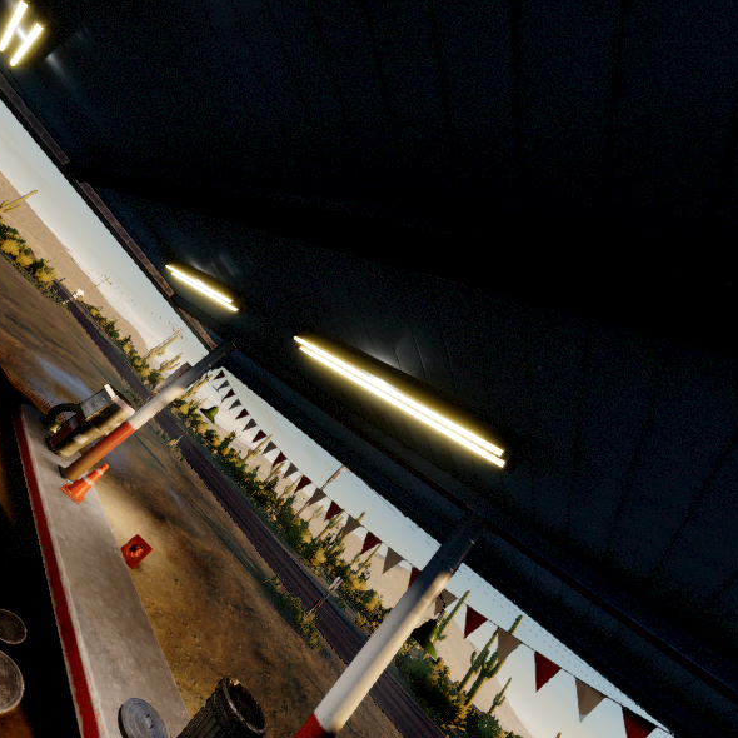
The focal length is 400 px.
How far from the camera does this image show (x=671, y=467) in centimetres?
223

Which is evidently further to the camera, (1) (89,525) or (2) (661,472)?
(1) (89,525)

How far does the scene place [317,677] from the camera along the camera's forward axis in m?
10.00

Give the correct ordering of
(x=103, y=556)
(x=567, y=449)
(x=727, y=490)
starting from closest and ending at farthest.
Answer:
(x=727, y=490) < (x=567, y=449) < (x=103, y=556)

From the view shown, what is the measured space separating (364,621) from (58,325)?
27099 millimetres

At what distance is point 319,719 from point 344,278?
13.4ft

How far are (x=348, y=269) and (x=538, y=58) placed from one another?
2.05 metres

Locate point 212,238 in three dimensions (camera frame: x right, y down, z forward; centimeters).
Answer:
(-207, -172, 523)

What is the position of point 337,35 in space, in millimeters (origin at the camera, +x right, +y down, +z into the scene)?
(-147, -1526, 1826)

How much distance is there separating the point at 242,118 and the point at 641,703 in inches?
292

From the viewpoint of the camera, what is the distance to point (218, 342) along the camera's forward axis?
11.6 m

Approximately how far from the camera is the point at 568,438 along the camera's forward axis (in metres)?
2.72

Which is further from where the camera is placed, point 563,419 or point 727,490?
point 563,419

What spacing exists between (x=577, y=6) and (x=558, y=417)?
2.09m

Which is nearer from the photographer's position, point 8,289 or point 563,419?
point 563,419

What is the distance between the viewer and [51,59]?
4.83 metres

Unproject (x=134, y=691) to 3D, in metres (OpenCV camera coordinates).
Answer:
(-2.59, 3.56, 4.38)

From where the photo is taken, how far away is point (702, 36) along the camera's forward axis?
107cm

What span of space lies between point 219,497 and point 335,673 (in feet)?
37.9

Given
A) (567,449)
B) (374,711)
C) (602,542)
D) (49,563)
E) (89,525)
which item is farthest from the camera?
(374,711)

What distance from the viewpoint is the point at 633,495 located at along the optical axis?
8.71 feet

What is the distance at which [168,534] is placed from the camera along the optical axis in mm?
9700

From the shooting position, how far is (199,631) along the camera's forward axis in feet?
23.6
